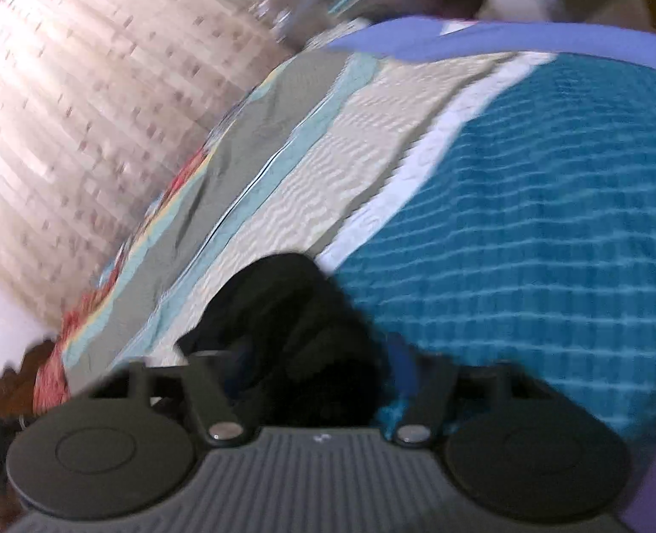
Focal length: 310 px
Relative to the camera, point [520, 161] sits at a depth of 7.2 inches.
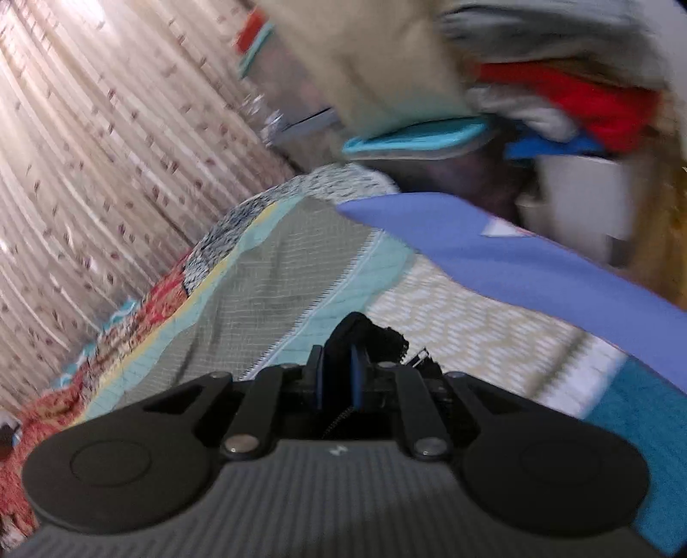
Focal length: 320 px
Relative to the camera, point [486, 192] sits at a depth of 17.2 inches.
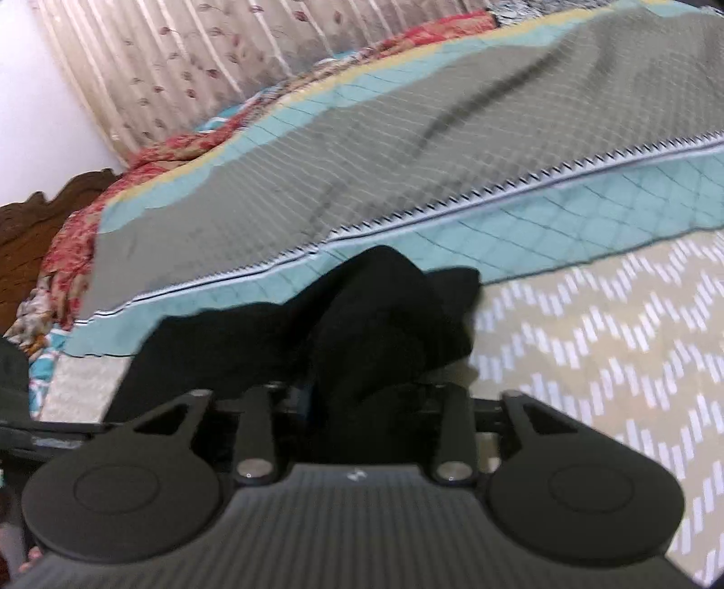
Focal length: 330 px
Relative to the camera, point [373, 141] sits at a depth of 14.6 inches.
